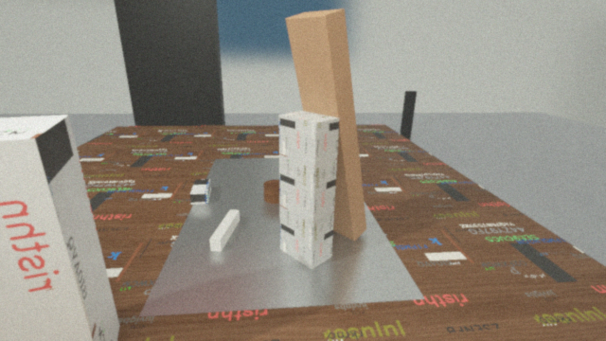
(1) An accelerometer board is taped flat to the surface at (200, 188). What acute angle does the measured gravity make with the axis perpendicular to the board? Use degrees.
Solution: about 0°
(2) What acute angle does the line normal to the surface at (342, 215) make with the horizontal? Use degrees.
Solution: about 16°
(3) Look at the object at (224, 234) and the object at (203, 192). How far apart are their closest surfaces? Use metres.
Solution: about 0.062 metres
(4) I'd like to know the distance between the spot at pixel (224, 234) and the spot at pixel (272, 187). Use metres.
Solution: about 0.121 metres
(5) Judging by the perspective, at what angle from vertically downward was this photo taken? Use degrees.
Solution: about 69°
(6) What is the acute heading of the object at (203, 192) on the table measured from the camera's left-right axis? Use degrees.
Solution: about 80°
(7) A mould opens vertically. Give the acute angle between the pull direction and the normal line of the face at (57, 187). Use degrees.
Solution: about 90°
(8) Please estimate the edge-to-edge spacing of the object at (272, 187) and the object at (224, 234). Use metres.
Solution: about 0.062 metres
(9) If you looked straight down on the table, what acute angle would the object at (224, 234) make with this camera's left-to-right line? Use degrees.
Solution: about 84°
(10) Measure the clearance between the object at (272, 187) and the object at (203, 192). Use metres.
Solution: about 0.082 metres
